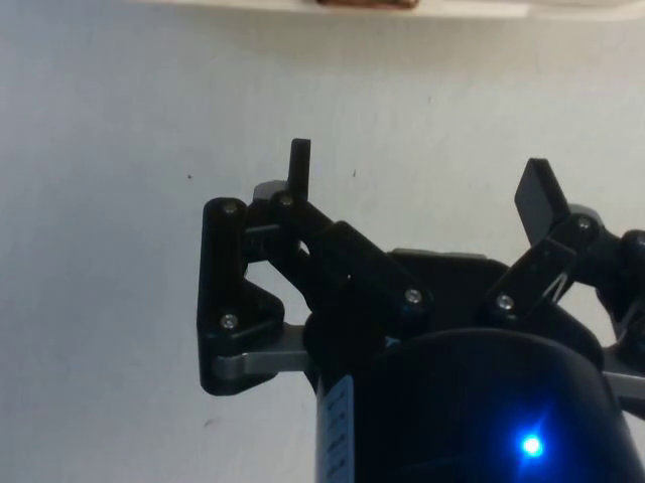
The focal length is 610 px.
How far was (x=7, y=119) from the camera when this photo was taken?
0.408m

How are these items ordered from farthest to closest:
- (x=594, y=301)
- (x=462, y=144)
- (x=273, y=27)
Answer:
(x=594, y=301) > (x=462, y=144) > (x=273, y=27)

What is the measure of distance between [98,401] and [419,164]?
0.324m

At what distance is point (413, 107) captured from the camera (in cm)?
41.9

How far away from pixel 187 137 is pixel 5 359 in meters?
0.237

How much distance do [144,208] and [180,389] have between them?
162 mm

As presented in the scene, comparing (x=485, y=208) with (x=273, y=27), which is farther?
(x=485, y=208)

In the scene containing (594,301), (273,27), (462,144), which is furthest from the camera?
(594,301)

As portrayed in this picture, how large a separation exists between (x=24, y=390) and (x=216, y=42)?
1.049 feet

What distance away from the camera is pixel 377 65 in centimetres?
40.5

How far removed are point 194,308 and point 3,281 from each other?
13.9cm

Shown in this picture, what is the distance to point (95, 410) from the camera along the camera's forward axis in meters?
0.513

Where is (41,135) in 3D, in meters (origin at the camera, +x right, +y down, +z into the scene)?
(-0.189, -0.078, 0.413)

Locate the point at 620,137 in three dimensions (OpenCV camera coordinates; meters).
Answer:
(0.208, -0.081, 0.436)

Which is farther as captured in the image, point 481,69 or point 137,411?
point 137,411

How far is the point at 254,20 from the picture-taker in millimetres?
389

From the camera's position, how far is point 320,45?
39.8cm

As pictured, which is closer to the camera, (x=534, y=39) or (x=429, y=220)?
(x=534, y=39)

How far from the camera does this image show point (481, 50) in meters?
0.406

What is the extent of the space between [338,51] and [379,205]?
112 millimetres

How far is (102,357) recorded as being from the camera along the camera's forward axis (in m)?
0.491

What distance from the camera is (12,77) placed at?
1.302 feet

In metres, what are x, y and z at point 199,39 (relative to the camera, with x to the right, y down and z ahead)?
(-0.080, -0.136, 0.393)
